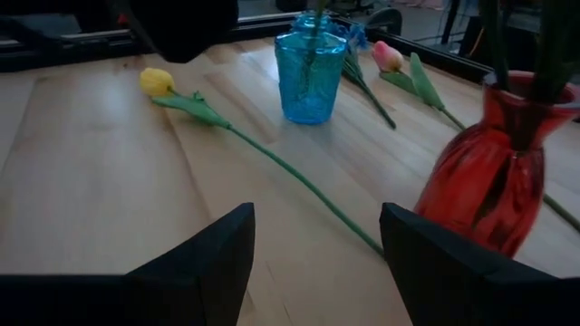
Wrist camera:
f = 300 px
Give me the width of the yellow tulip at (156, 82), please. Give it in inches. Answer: roughly 1.4 inches
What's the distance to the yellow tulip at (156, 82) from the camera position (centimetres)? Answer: It's about 32.6 centimetres away.
